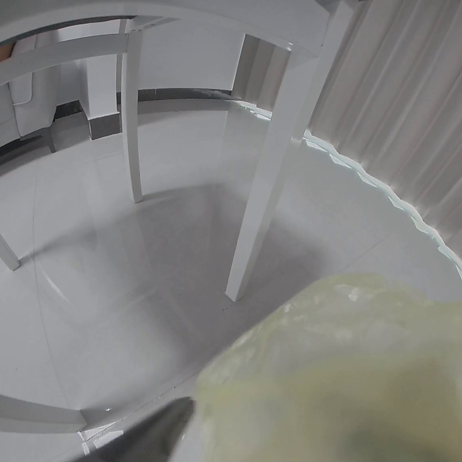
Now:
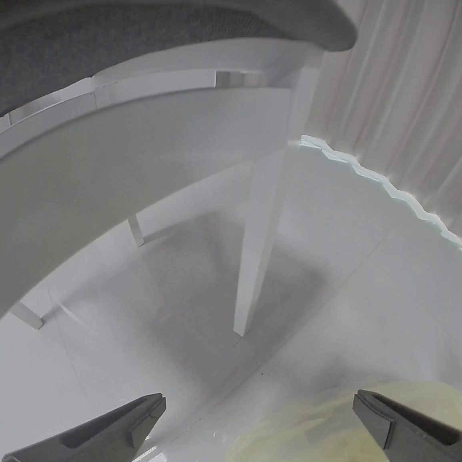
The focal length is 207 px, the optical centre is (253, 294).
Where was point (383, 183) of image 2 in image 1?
[386, 192]
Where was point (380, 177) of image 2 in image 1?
[383, 186]
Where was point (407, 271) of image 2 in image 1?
[405, 271]
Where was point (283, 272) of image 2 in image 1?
[283, 249]
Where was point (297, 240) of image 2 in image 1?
[299, 223]
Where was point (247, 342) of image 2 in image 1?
[238, 309]
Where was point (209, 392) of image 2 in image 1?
[188, 357]
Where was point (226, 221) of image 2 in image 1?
[229, 194]
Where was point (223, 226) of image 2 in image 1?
[226, 198]
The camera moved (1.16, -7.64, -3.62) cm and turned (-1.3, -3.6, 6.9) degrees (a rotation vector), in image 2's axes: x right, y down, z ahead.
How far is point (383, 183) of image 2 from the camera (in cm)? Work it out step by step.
Same point in image 1: (386, 192)
Lens distortion: too large to triangulate
Depth ≈ 98.2 cm
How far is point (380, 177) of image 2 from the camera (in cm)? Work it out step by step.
Same point in image 1: (383, 186)
Lens distortion: too large to triangulate
Depth ≈ 98.5 cm
